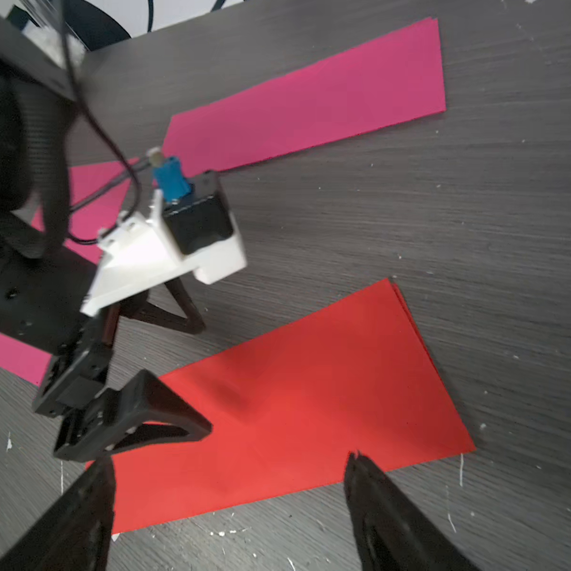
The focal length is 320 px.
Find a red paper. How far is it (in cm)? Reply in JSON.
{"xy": [374, 86], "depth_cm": 28.5}
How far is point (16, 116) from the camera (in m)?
0.117
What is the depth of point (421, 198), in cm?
23.5
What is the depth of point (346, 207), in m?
0.261
